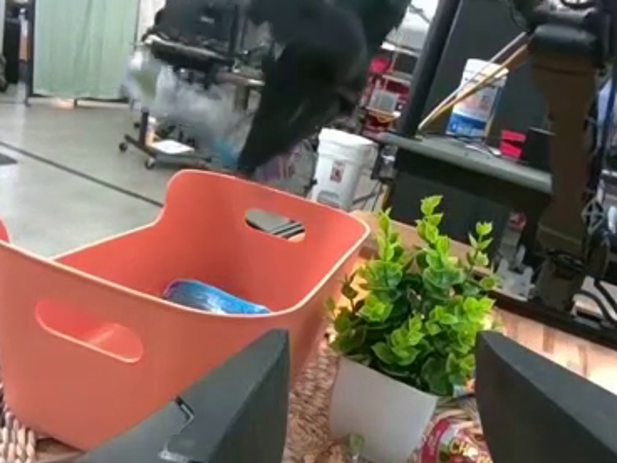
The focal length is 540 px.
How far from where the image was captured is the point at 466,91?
4.340 feet

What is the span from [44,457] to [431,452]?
23.6cm

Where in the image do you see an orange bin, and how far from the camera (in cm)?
(175, 314), 26.1 cm

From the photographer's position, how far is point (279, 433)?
0.090 metres

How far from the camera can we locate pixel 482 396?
0.096 meters

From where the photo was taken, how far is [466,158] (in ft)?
3.473

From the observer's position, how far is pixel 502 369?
0.088m

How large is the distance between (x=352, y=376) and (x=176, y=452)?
0.278 meters

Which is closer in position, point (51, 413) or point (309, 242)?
point (51, 413)

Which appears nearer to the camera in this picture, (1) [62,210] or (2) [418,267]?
(2) [418,267]

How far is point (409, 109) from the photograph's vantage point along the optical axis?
3.740ft

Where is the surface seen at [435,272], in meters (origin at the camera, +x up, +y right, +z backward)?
(-0.023, 0.072, -0.303)

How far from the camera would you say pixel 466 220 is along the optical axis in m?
1.067

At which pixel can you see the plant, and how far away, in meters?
(414,301), 0.312 meters

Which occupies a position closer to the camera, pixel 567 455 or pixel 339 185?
pixel 567 455

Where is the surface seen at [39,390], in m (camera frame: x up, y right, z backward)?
(-0.090, -0.152, -0.308)

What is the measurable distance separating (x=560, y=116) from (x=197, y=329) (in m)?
0.504

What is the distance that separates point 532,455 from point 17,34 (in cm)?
484.5

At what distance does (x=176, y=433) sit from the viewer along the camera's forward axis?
0.064 m
